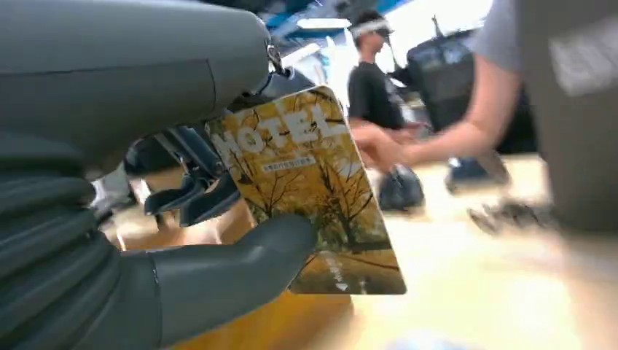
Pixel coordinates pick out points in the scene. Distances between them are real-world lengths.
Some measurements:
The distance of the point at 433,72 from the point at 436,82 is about 3 cm.
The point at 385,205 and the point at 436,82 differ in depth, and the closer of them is the point at 385,205.
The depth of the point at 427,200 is 40 cm.
